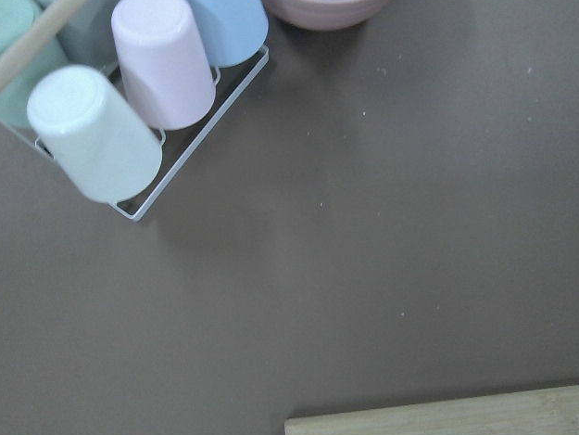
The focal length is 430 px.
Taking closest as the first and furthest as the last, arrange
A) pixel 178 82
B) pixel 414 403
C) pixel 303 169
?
pixel 178 82 → pixel 414 403 → pixel 303 169

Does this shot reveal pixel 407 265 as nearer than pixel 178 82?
No

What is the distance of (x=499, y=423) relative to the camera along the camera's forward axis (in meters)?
0.385

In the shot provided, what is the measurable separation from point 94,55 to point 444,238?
1.215 feet

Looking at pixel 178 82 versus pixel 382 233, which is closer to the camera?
pixel 178 82

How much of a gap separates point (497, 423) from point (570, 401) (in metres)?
0.073

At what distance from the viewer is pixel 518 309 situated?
16.75 inches

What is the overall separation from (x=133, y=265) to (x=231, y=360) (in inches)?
5.27

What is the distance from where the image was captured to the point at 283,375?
1.337ft

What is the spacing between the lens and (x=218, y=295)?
42.3 cm

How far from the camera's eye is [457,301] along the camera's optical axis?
42.6 centimetres

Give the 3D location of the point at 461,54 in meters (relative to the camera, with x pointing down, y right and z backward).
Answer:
(-0.185, 0.195, -0.487)

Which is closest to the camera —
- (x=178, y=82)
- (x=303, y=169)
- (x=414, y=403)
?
(x=178, y=82)

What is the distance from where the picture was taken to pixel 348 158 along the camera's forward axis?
45.7 cm

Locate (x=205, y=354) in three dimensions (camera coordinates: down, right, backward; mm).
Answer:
(131, -80, -410)

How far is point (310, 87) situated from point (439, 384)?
1.087ft

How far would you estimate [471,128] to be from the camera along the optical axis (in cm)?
46.7

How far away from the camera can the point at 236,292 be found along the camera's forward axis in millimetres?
424

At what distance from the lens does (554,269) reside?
435 mm

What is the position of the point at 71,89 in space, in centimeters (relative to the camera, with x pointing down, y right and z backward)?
(-8.6, -14.6, -29.0)

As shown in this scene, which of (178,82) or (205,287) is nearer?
(178,82)

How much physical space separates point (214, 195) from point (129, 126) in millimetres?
141

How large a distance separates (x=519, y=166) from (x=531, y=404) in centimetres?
23.8
